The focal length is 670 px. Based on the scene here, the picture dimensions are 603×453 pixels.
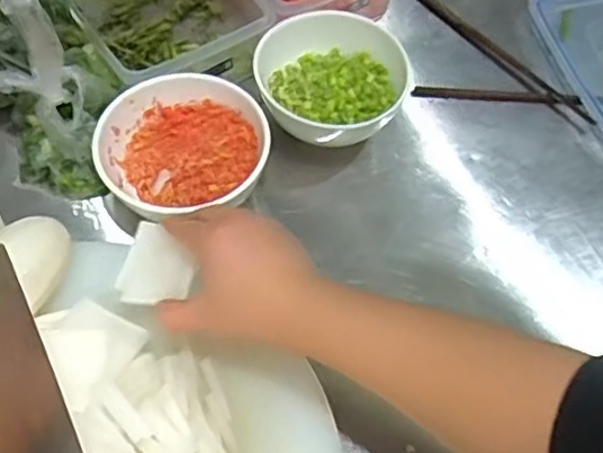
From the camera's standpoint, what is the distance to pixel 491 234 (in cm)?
60.5

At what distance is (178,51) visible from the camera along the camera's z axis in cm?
67.7

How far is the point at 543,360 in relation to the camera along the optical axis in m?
0.341

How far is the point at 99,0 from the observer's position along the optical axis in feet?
2.318

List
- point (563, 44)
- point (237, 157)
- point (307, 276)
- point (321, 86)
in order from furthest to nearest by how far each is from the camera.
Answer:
point (563, 44) > point (321, 86) > point (237, 157) > point (307, 276)

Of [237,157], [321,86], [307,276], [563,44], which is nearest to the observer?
[307,276]

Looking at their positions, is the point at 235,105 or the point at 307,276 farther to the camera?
the point at 235,105

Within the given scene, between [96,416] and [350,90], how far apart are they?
0.350m

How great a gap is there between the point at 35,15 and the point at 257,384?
296mm

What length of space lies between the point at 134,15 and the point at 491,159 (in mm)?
391

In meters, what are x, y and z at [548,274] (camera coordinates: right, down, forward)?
(0.216, 0.042, 0.588)

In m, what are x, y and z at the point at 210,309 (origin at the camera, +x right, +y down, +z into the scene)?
(-0.059, 0.054, 0.440)

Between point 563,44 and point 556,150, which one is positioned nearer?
point 556,150

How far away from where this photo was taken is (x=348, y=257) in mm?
604

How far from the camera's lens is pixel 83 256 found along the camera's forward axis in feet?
1.682

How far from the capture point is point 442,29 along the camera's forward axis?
0.726m

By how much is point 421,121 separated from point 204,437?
14.18 inches

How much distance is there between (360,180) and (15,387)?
38.2cm

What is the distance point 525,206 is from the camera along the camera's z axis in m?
0.609

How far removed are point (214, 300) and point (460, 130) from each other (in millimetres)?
323

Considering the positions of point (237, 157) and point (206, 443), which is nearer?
point (206, 443)

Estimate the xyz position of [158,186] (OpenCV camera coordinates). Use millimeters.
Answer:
(-119, -33, 560)

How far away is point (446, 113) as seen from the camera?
64.7 cm
